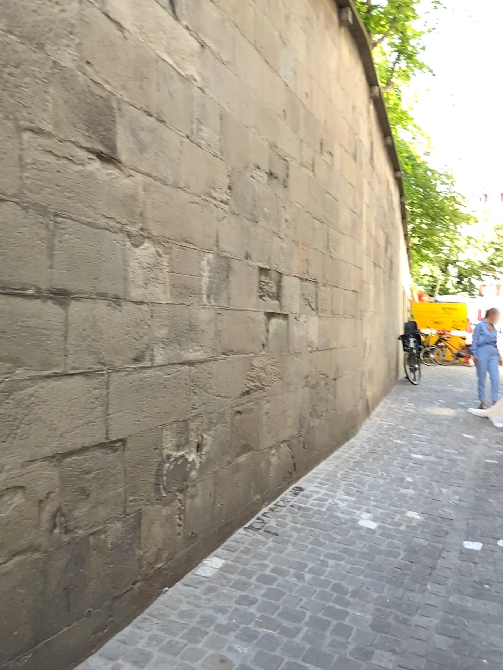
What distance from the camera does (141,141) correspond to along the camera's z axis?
8.31 ft

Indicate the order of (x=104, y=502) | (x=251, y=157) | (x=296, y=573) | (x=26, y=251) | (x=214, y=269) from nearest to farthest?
(x=26, y=251)
(x=104, y=502)
(x=296, y=573)
(x=214, y=269)
(x=251, y=157)

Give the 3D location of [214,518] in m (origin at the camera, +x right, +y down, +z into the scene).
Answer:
(-0.22, 1.08, 3.24)

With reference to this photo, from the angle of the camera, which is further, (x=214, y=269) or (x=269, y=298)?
(x=269, y=298)

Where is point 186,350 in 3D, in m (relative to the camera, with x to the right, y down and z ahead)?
(-0.35, 0.09, 2.90)

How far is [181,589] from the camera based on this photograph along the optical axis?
272 centimetres

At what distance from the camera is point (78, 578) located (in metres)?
2.17

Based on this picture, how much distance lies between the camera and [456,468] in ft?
16.3

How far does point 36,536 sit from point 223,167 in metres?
2.22

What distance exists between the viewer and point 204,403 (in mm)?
3090

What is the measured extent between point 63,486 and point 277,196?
2769 millimetres

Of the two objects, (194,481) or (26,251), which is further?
(194,481)

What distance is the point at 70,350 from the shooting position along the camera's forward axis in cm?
213

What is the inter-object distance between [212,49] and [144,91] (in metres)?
0.85

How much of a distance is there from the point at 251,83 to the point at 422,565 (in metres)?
3.15

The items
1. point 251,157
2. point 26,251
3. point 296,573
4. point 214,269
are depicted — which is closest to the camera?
point 26,251

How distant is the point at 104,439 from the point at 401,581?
5.64ft

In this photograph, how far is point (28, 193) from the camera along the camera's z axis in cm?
195

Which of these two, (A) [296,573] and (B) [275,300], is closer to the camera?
(A) [296,573]

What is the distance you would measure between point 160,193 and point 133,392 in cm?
96

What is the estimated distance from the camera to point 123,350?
241cm

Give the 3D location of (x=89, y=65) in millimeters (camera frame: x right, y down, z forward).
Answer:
(-649, -1063, 2215)

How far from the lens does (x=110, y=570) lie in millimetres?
2334
